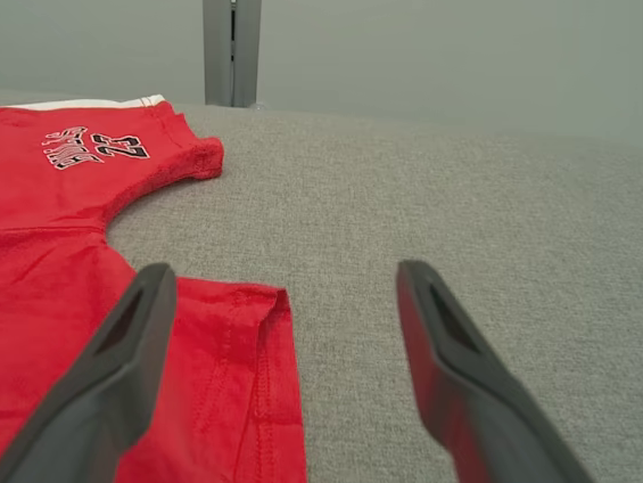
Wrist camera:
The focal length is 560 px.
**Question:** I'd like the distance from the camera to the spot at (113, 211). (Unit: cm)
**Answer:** 27.1

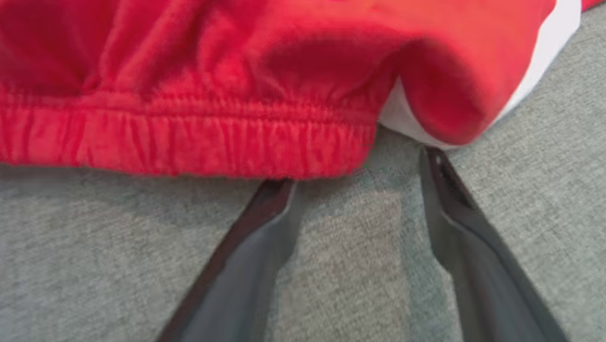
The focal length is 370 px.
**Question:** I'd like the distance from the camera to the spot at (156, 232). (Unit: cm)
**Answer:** 9.8

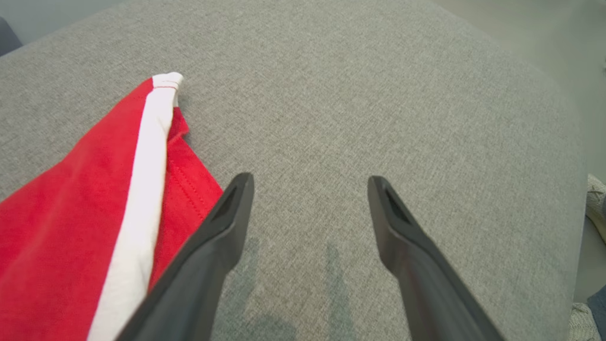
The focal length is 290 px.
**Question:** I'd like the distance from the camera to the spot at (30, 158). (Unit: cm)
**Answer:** 13.0

